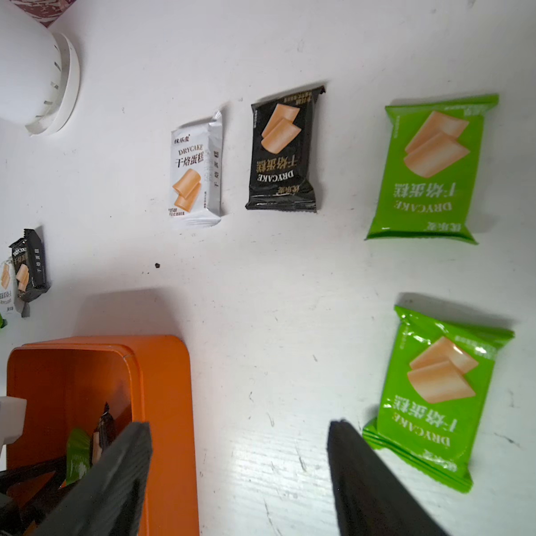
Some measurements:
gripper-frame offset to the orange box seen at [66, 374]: left 0.190 m, down 0.163 m, forward 0.184 m
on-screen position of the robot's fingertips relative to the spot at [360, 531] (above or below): above
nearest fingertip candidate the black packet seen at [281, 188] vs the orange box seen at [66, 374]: black packet
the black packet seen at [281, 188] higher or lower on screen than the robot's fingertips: higher
